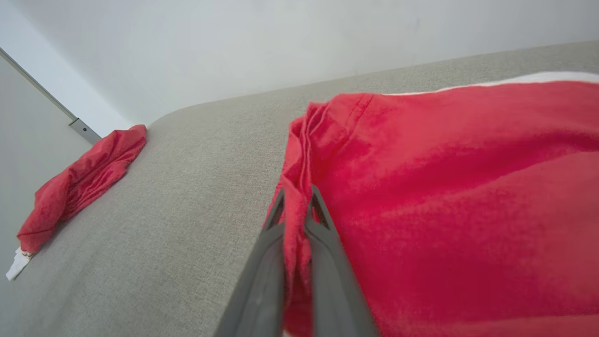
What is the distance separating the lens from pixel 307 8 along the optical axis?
42.1cm

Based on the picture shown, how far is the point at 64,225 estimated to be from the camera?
13.80 inches

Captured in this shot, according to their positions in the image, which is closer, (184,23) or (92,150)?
(92,150)

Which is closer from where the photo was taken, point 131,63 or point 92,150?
point 92,150

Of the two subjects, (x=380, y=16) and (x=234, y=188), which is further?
(x=380, y=16)

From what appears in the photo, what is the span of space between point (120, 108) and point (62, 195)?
0.780 metres

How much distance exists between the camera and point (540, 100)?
0.147 metres

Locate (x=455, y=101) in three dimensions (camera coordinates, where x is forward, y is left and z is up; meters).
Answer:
(0.164, -0.107, 0.046)

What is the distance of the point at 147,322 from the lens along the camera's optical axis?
0.604ft

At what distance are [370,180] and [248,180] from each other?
13.5 cm

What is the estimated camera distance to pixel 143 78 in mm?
761

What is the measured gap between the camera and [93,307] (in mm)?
217

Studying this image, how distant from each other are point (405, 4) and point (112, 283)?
1.644 ft

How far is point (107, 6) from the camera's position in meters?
0.607

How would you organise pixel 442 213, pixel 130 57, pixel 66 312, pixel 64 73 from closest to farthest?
1. pixel 442 213
2. pixel 66 312
3. pixel 130 57
4. pixel 64 73

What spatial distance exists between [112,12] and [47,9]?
1.030 feet

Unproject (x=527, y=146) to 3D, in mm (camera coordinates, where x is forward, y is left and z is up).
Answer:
(130, -127, 12)

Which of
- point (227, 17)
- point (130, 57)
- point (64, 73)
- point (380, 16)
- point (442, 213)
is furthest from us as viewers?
point (64, 73)

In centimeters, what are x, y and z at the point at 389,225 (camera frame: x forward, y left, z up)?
(14.0, -5.1, -3.3)

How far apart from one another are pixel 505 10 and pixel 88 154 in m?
0.626

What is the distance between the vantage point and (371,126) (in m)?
0.164

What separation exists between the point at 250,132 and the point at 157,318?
21.1 cm

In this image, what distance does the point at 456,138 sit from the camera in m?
0.140
